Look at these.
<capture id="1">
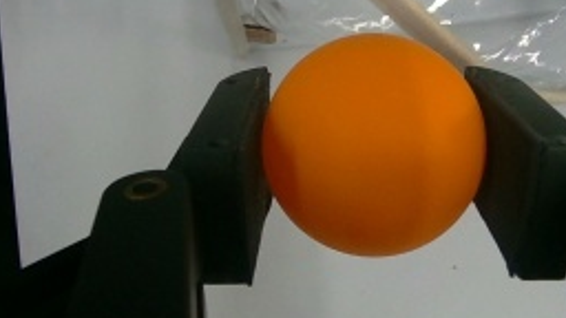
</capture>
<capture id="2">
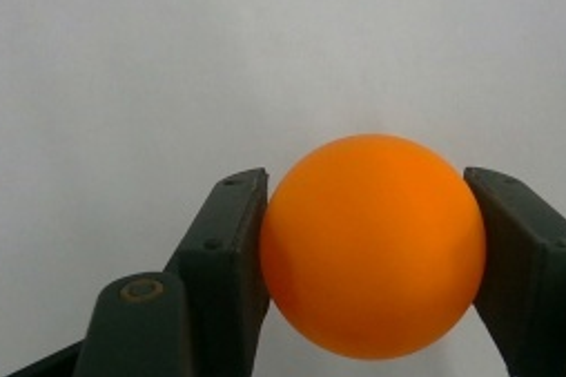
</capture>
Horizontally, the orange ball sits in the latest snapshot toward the right.
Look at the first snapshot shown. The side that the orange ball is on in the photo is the right.
